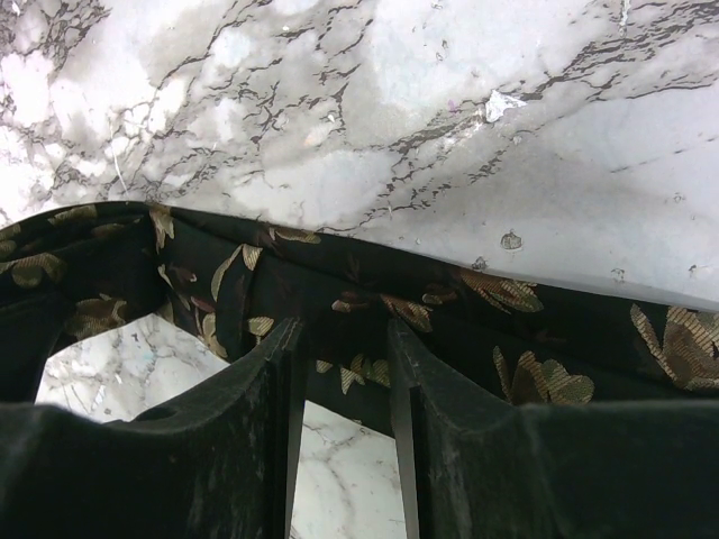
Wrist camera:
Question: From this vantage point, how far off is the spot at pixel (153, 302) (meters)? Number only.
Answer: 0.215

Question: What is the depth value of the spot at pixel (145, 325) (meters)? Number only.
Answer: 0.248

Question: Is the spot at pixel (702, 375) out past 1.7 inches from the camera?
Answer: yes

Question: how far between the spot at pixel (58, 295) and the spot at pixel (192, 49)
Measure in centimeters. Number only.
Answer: 11.6

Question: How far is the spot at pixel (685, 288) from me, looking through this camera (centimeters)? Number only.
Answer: 10.6

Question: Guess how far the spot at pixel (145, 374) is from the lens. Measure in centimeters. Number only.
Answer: 26.2

